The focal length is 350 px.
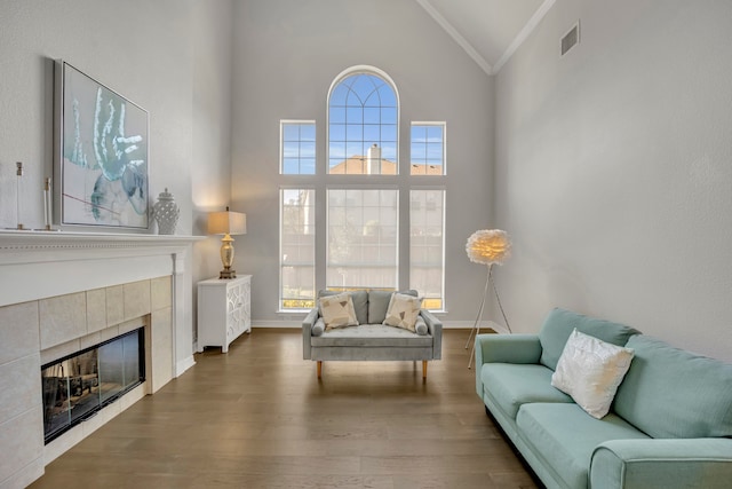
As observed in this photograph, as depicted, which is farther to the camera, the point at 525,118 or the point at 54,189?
the point at 525,118

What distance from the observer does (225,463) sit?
2.28m

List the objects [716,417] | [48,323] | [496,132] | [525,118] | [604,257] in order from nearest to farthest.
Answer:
[716,417] < [48,323] < [604,257] < [525,118] < [496,132]

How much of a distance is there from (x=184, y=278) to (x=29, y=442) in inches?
78.8

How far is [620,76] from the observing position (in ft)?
9.05

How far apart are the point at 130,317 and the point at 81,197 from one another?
3.48ft

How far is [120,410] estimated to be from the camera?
9.53ft

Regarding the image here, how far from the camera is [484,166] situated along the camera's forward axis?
556 cm

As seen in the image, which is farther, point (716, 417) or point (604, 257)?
point (604, 257)

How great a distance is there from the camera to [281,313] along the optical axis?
5539mm

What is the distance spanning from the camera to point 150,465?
2.25 m

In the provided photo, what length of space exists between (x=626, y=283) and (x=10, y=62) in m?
4.38

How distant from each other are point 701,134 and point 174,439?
402 centimetres

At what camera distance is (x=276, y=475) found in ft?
7.06

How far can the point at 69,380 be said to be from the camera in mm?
2482

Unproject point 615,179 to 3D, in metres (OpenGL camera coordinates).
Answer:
(2.01, 0.52, -2.81)

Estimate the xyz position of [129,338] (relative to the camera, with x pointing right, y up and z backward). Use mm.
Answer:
(-2094, -831, -3100)

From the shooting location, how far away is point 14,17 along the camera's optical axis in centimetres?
208

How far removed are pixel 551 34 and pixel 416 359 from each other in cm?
375

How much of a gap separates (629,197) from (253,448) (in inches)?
131

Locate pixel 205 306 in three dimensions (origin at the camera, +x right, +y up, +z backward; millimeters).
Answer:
(-2000, -769, -4352)

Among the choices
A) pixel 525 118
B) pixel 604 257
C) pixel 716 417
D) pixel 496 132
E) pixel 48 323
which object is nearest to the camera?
pixel 716 417
